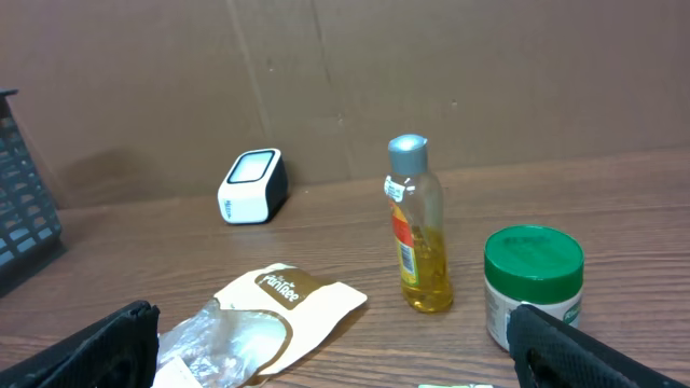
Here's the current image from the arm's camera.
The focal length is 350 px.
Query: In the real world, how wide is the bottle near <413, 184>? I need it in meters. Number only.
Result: 0.043
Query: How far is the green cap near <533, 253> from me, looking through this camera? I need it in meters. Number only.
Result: 0.252
